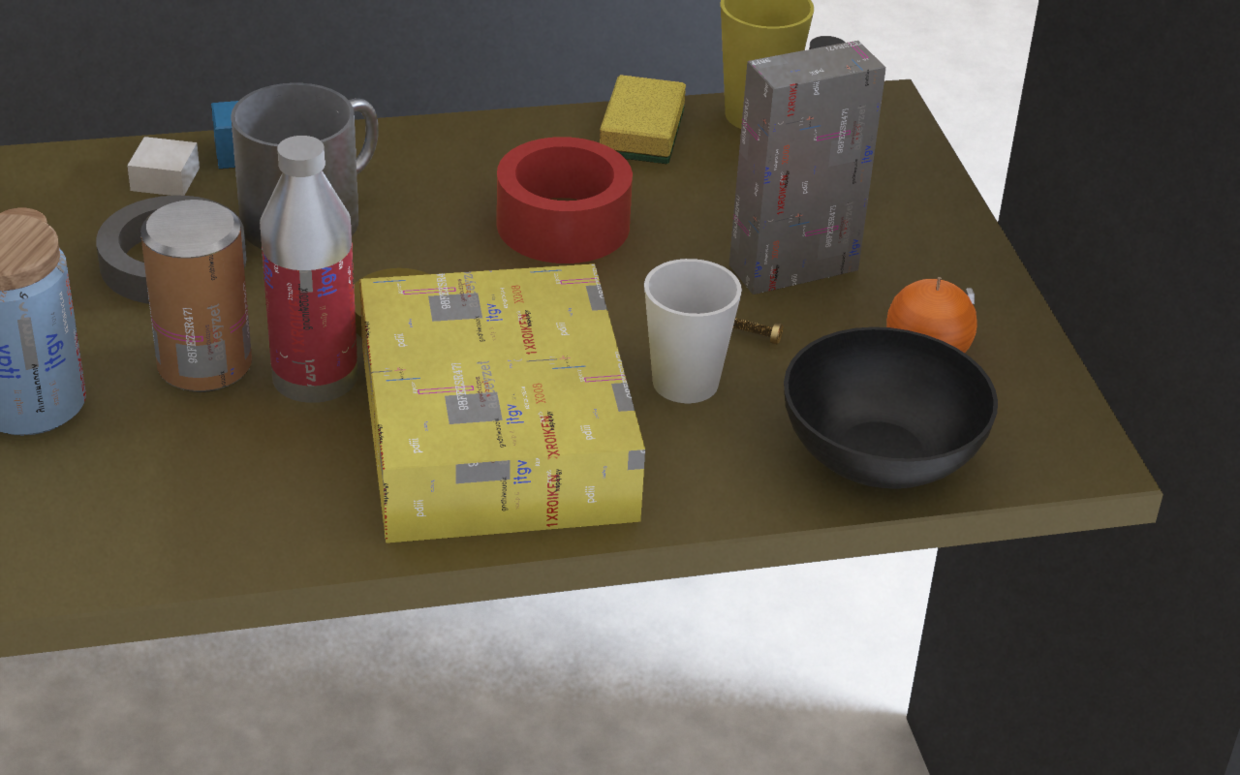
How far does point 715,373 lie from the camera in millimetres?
1475

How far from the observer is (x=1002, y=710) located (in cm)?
210.1

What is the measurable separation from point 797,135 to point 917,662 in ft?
3.252

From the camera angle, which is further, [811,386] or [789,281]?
[789,281]

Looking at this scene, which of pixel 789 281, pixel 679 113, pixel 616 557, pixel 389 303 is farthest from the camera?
pixel 679 113

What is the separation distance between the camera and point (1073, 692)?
6.279 feet

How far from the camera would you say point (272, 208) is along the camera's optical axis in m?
1.389

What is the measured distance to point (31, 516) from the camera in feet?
4.483

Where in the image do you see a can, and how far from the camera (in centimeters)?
(197, 294), 141.5 centimeters

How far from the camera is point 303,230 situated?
138.3cm

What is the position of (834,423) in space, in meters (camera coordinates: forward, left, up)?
(1.465, -0.149, -0.025)

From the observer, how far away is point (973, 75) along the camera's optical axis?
3554mm

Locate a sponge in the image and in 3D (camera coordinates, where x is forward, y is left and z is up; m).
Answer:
[643, 118], at (1.727, -0.019, 0.220)

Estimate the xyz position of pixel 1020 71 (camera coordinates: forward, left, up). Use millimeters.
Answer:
(3571, -677, 534)

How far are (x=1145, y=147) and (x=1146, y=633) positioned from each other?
1.317 feet

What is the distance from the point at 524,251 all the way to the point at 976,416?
382mm

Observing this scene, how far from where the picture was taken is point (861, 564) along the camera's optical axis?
8.560 feet

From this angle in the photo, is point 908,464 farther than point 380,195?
No

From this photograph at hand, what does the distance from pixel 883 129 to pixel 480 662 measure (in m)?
0.942
